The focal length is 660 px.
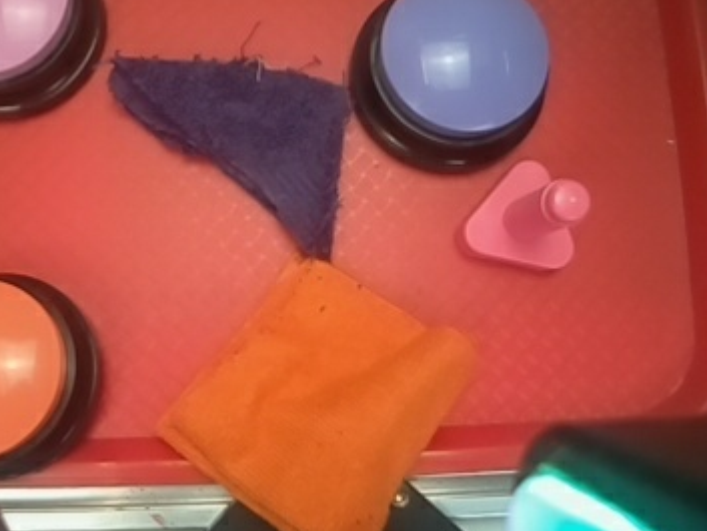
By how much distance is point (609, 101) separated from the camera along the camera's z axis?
1.042ft

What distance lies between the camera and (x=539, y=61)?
281 millimetres

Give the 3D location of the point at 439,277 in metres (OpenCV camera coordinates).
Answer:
(0.038, 0.005, 0.297)

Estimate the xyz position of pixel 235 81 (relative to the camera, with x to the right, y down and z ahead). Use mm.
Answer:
(-49, -77, 273)

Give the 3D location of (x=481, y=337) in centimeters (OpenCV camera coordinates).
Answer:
(5.6, 3.2, 29.6)

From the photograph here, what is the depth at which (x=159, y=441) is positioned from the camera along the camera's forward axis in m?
0.269

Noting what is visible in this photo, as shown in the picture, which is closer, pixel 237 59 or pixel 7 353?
pixel 7 353

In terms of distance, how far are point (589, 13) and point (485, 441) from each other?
0.204 m

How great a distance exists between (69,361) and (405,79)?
0.569 feet

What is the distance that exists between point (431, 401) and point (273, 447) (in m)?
0.064

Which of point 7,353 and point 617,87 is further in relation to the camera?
point 617,87

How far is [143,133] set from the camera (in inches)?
11.33

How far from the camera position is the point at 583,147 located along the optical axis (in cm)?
31.3

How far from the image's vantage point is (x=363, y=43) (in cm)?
29.1

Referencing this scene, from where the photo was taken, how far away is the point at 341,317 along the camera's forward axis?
27.2cm

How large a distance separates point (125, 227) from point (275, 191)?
69 mm

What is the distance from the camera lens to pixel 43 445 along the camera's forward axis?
0.232 meters

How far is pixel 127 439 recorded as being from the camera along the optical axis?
0.880ft

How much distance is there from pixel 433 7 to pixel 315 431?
6.92 inches

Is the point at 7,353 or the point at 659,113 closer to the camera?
the point at 7,353

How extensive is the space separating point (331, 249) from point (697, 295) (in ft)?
0.551
